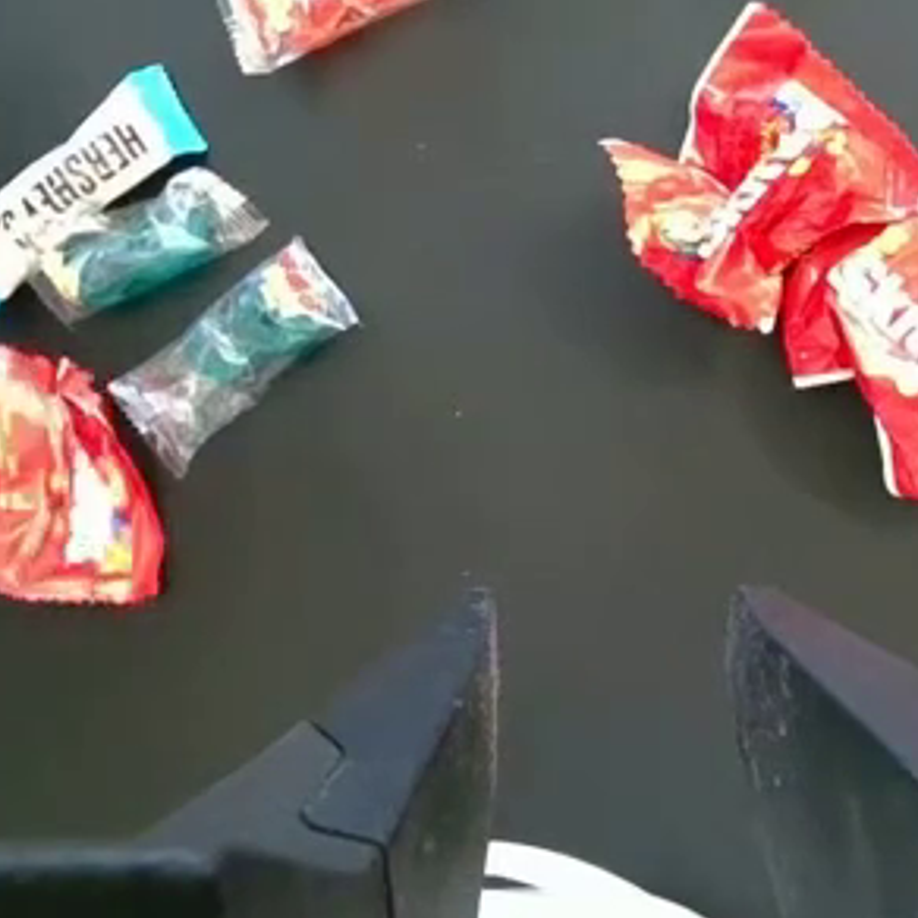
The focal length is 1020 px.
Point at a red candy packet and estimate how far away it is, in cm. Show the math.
Location: (51, 536)
Opposite edges: (36, 356), (36, 598)
Apparent span = 598 - 356 = 242 px
True span ≈ 7.2 cm
Depth = focal length · true span / apparent span = 1020 · 7.2 / 242 = 30.3 cm
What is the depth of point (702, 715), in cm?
26.3
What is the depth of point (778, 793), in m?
0.089
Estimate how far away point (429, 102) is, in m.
0.299
